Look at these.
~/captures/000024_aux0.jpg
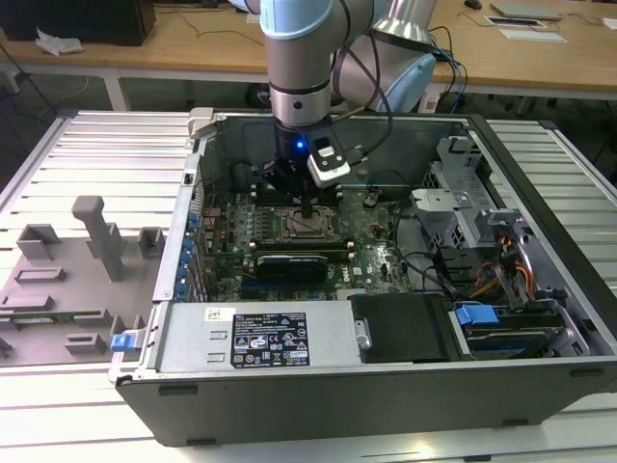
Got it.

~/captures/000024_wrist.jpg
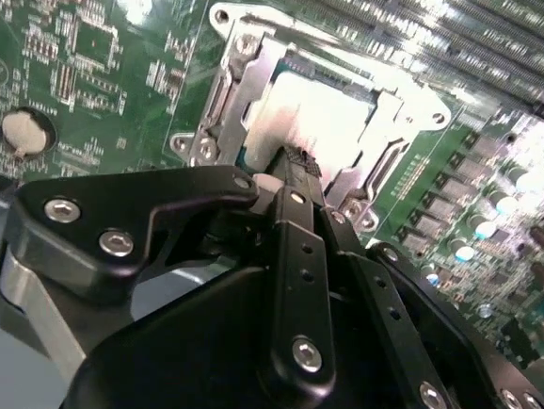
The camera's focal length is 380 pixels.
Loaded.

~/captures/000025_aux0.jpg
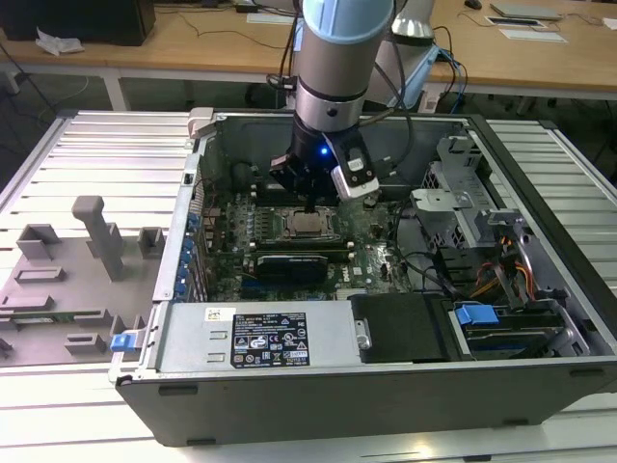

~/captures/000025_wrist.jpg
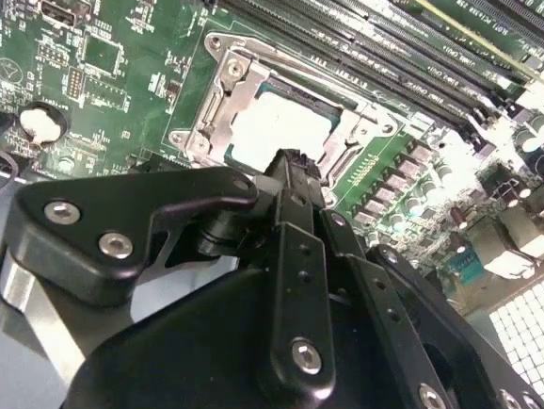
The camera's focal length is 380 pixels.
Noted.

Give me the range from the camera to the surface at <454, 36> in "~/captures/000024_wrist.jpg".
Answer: I'd say 13.4 cm.
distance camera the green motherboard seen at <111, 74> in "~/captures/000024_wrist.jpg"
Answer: Roughly 15.3 cm from the viewpoint.
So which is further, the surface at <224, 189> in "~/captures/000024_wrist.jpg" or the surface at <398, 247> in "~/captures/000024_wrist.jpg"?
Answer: The farther one is the surface at <398, 247> in "~/captures/000024_wrist.jpg".
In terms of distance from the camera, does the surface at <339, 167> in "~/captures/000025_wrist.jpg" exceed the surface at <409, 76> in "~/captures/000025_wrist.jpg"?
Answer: Yes
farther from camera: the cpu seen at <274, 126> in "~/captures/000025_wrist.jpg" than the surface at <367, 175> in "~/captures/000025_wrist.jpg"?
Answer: No
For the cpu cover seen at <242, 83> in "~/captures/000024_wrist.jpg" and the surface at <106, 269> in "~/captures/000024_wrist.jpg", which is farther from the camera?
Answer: The cpu cover seen at <242, 83> in "~/captures/000024_wrist.jpg", it's more distant.
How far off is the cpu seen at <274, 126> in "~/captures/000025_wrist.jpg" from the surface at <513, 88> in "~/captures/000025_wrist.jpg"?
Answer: Looks like 11.1 cm.
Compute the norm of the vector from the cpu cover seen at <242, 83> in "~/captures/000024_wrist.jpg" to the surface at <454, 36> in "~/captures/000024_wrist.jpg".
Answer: Estimated: 8.0 cm.
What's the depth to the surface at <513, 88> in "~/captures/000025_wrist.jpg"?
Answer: Around 16.8 cm.
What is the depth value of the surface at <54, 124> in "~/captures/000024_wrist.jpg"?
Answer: Roughly 16.6 cm.
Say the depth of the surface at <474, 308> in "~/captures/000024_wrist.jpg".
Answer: Estimated at 19.9 cm.
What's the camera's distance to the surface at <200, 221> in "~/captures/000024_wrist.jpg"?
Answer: The surface at <200, 221> in "~/captures/000024_wrist.jpg" sits about 10.3 cm away.
